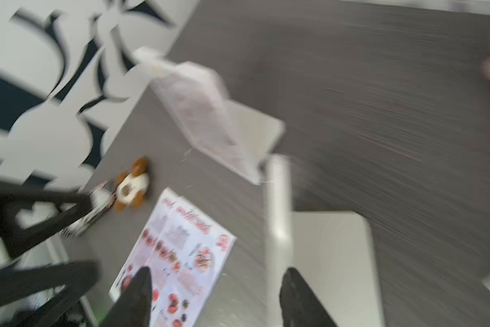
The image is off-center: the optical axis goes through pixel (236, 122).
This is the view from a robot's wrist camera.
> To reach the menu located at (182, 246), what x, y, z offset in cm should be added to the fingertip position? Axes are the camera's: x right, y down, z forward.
-7.7, 14.9, 38.3
